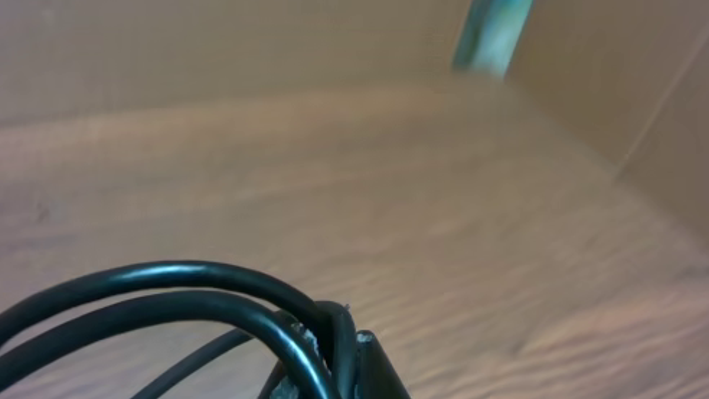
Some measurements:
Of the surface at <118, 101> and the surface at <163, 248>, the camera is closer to the surface at <163, 248>.
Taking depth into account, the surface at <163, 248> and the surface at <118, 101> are nineteen centimetres apart.
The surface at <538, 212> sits forty-seven centimetres from the camera.
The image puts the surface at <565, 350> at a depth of thirty-six centimetres.
